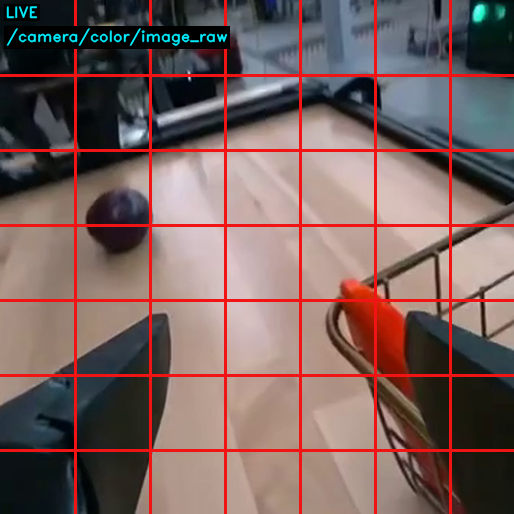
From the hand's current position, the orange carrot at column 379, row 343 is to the right.
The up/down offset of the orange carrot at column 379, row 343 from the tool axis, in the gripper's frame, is 0.030 metres down.
